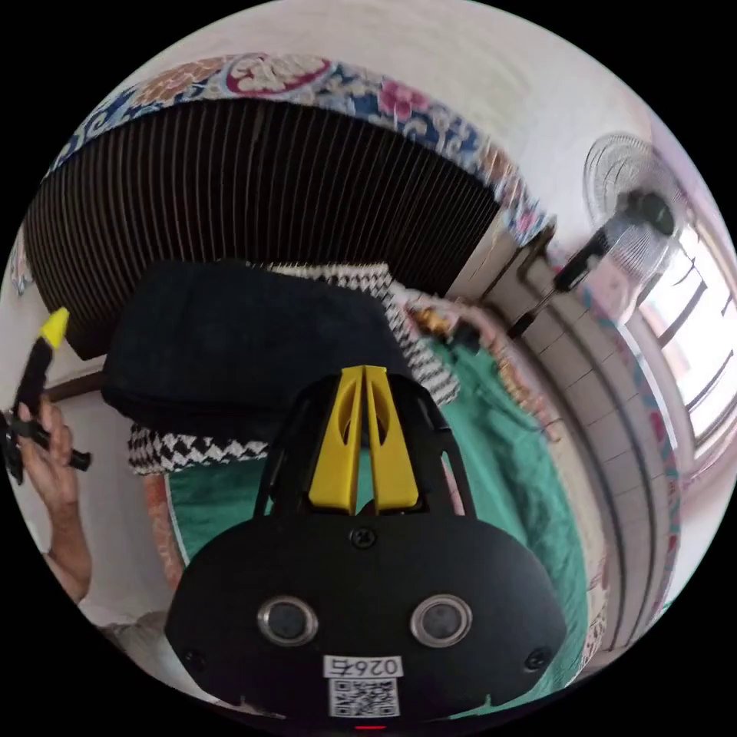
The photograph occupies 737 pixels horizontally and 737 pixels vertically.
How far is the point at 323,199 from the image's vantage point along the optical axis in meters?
0.434

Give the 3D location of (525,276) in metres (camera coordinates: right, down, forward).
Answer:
(0.947, -0.603, 1.072)

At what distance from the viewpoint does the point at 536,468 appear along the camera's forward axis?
0.527 m

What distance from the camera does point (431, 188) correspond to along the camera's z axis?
0.492 meters

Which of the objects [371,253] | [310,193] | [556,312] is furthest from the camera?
[556,312]

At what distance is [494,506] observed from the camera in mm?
450

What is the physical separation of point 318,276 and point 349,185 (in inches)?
10.87

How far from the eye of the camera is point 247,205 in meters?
0.354

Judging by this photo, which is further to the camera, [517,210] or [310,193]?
[517,210]

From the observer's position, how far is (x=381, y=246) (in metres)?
0.629

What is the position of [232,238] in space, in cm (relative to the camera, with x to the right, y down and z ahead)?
(-33.6, -32.5, 39.7)

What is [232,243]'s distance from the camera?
40.7cm

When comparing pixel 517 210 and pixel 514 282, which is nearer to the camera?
pixel 517 210

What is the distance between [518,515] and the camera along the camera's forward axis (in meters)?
0.457

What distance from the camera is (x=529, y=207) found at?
649mm

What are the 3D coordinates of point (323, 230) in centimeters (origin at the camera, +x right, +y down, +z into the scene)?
(-13.3, -38.8, 50.8)

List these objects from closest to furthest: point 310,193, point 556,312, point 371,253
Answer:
point 310,193 < point 371,253 < point 556,312

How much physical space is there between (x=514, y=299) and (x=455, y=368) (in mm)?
965

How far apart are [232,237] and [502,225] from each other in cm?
103.2

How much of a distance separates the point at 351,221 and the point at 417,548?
2.204 ft

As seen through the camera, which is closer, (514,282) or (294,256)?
(294,256)

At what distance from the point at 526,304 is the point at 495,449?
42.13 inches

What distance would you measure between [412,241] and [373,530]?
0.787m
